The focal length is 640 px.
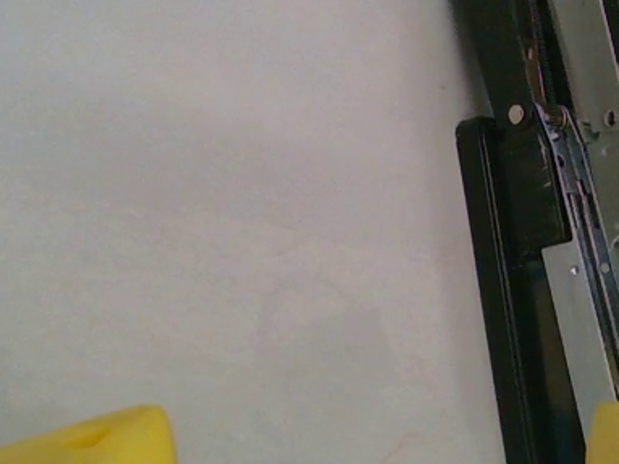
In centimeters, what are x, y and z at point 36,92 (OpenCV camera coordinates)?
(-6.1, -3.1, 14.6)

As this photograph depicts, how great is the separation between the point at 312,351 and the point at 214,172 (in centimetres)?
5.2

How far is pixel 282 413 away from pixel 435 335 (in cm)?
5.3

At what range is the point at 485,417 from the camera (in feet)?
0.613

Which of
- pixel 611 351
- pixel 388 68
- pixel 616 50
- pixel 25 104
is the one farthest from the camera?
pixel 616 50

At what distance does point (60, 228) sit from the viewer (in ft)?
0.469

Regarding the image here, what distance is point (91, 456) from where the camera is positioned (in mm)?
79

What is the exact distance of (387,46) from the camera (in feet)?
0.655

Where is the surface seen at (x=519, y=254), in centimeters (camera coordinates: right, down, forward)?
(6.3, 0.7, 18.6)

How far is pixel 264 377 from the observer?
0.516 ft

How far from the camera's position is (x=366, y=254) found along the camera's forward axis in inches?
7.05

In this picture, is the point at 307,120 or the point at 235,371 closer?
the point at 235,371

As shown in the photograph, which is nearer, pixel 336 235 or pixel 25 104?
pixel 25 104

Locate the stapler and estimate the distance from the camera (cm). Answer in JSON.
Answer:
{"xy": [581, 217], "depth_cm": 18.1}

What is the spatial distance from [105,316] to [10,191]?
0.033 m

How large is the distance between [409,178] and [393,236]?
2.0 cm

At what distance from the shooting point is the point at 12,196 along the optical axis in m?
0.140

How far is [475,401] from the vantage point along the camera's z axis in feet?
0.612
